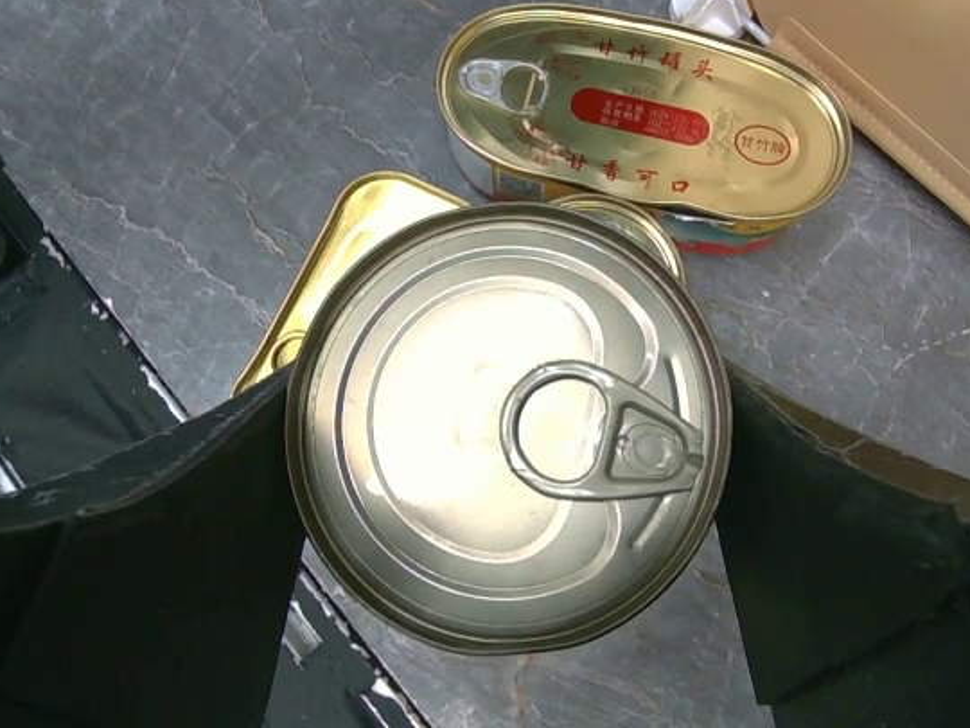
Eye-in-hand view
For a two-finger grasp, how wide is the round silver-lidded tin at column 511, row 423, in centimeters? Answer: 7 cm
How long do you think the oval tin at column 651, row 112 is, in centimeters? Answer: 15 cm
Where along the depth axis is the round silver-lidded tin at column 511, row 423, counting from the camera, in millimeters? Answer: 110 mm
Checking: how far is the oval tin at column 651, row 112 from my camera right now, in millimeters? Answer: 251 mm
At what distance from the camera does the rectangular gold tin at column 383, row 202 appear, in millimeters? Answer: 232 mm
